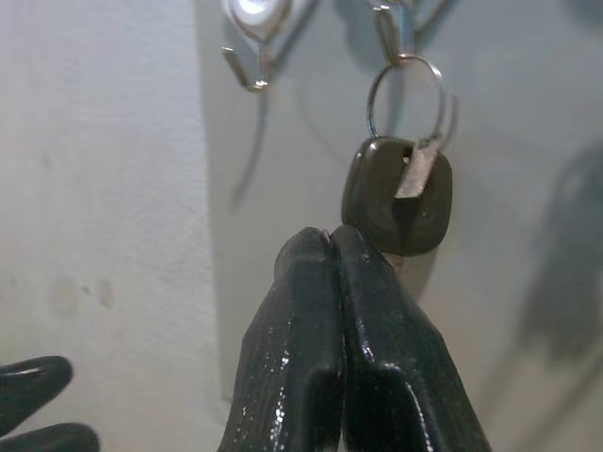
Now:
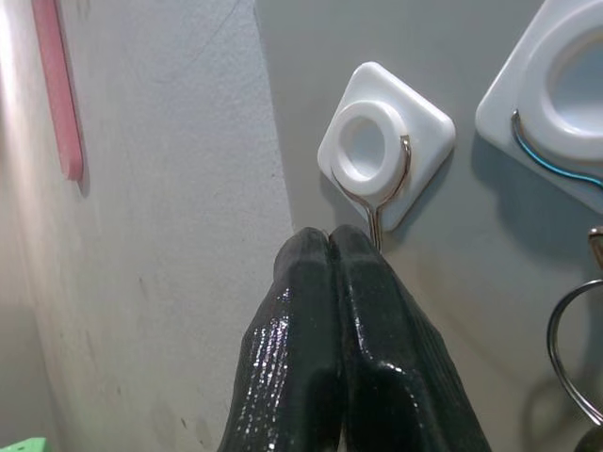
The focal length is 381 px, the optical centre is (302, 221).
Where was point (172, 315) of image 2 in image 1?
[77, 182]
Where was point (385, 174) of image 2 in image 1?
[272, 4]
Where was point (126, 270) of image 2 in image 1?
[25, 147]
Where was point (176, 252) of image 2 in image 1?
[84, 114]
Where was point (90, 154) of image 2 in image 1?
out of view
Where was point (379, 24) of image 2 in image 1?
out of view
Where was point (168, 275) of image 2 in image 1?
[74, 140]
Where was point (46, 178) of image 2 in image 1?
out of view
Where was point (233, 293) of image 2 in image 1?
[140, 143]
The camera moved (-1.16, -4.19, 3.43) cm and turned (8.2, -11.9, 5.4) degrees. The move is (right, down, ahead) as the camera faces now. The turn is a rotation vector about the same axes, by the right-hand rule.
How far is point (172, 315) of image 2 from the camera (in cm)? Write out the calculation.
Match in image 1: (77, 182)
Lens distortion: small
Without the rotation = (77, 182) rotated by (-8.2, 11.9, -5.4) degrees = (173, 254)
Shift in y = 254 − 315 = -61 px
Pixels from centre = 254 − 221 = 33 px
Depth = (focal length × move down − pixels from centre × move ahead) ÷ shift = (381 × (-4.19) − 33 × 3.43) ÷ (-61) = (-1596.39 − 113.19) ÷ (-61) = -1709.58 ÷ (-61) = 28.0 cm
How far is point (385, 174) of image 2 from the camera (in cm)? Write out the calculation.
Match in image 1: (272, 4)
Lens distortion: small
Without the rotation = (272, 4) rotated by (-8.2, 11.9, -5.4) degrees = (334, 71)
Shift in y = 71 − 174 = -103 px
Pixels from centre = 71 − 221 = -150 px
Depth = (focal length × move down − pixels from centre × move ahead) ÷ shift = (381 × (-4.19) − (-150) × 3.43) ÷ (-103) = (-1596.39 − (-514.5)) ÷ (-103) = -1081.89 ÷ (-103) = 10.5 cm
